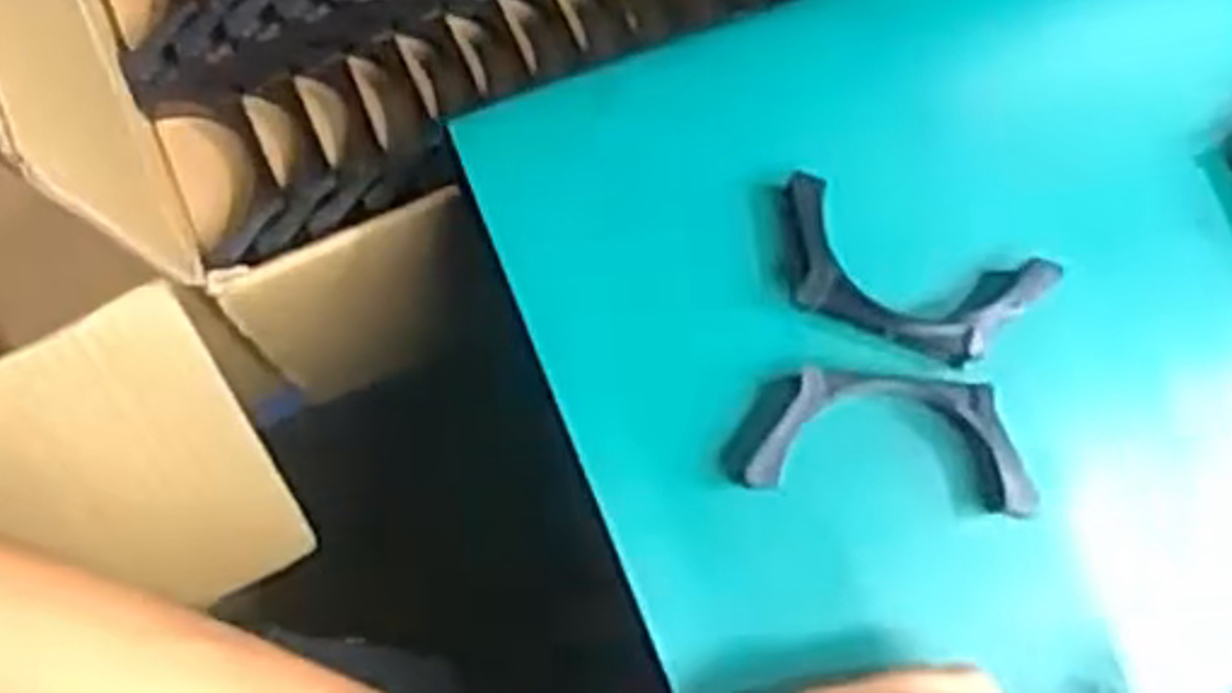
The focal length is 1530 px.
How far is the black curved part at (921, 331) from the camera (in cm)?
51.4
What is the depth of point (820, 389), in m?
0.492
